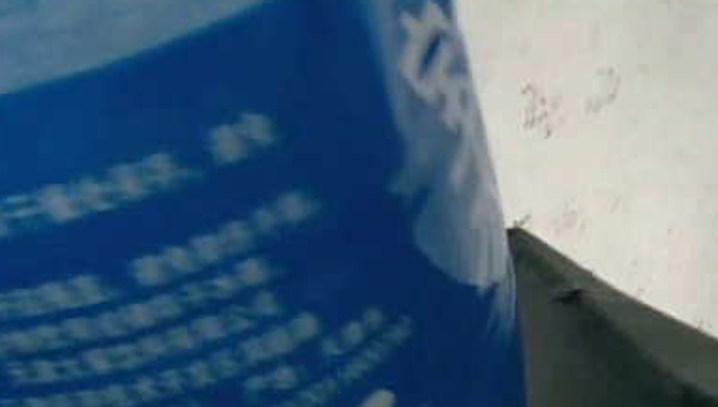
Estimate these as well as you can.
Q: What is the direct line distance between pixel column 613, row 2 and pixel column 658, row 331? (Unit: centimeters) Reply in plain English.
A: The 3D distance between pixel column 613, row 2 and pixel column 658, row 331 comes to 37.7 cm.
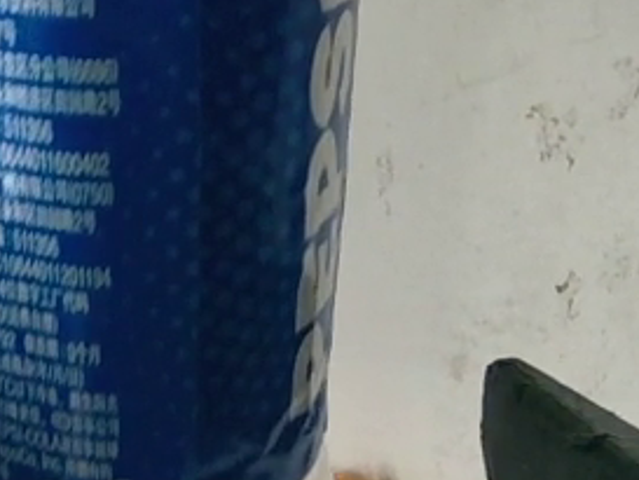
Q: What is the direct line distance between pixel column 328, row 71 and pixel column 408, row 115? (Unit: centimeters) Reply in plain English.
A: The 3D distance between pixel column 328, row 71 and pixel column 408, row 115 comes to 45.3 cm.
